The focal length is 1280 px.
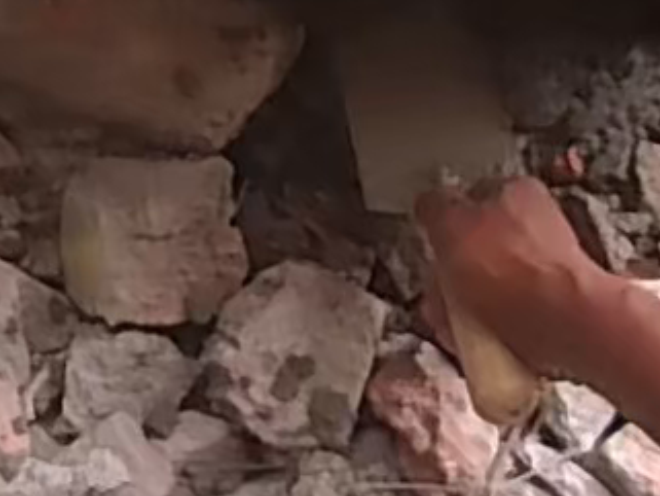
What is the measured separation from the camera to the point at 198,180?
755 millimetres

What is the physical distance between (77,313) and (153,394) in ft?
0.239

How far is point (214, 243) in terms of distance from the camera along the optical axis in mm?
763

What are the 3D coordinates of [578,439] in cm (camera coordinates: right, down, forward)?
(14.5, 11.2, 75.3)

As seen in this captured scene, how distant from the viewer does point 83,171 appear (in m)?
0.776

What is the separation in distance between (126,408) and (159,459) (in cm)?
3.9

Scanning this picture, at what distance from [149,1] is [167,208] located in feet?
0.392

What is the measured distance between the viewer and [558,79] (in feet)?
2.622

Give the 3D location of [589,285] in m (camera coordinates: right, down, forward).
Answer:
(0.113, 0.017, 0.570)

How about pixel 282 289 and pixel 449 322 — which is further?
pixel 282 289

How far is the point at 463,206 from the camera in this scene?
655 millimetres

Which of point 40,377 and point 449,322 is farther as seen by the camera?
point 40,377

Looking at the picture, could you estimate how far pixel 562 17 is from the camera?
0.794 meters

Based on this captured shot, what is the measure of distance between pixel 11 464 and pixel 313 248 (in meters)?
0.228

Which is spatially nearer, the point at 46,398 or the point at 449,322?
the point at 449,322

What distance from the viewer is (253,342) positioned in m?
0.719

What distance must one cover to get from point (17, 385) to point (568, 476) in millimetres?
329

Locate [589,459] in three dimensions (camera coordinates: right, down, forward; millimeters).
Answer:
(151, 124, 752)

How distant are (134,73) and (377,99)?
14.3 centimetres

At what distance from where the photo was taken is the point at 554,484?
2.463ft

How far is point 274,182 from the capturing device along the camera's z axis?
787 mm
